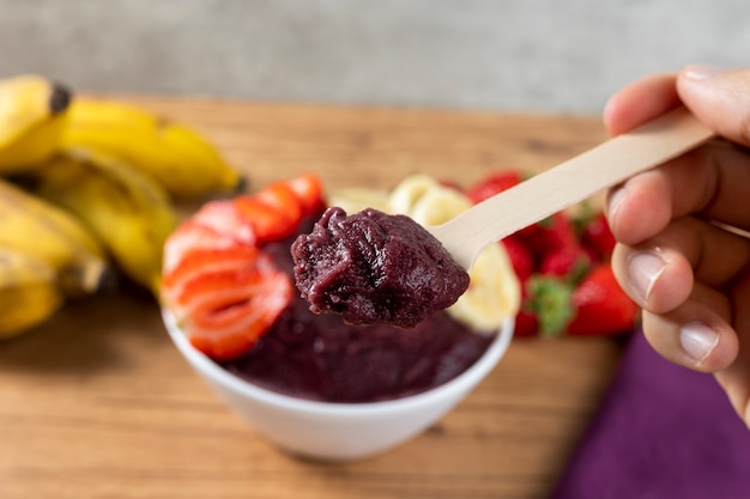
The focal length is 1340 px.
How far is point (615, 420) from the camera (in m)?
0.496
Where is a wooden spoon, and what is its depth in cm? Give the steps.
Pixel: (570, 184)
Opposite edges: (443, 244), (700, 122)
Span in pixels = √((700 − 443)² + (244 − 122)²) = 284 px
Actual span ≈ 8.3 cm
Depth = focal length × actual span ÷ span in pixels = 1340 × 8.3 ÷ 284 = 39.2 cm
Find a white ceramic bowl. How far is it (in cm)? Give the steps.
Pixel: (338, 418)
Opposite edges: (204, 379), (491, 370)
Span in pixels = √((491 − 204)² + (379 − 370)²) = 287 px
Actual span ≈ 9.8 cm
Depth = focal length × actual span ÷ span in pixels = 1340 × 9.8 ÷ 287 = 45.8 cm
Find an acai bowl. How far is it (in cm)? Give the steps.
Pixel: (321, 351)
Opposite edges: (165, 284), (491, 370)
Span in pixels = √((491 − 165)² + (370 − 284)²) = 337 px
Actual span ≈ 11.6 cm
Depth = focal length × actual span ÷ span in pixels = 1340 × 11.6 ÷ 337 = 46.1 cm
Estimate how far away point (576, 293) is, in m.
0.558
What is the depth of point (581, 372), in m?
0.545
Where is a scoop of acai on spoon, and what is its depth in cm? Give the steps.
Pixel: (447, 251)
Opposite edges: (307, 298), (706, 129)
Span in pixels = √((706 − 307)² + (298 − 129)²) = 433 px
Actual span ≈ 11.6 cm
Depth = focal length × actual span ÷ span in pixels = 1340 × 11.6 ÷ 433 = 35.9 cm
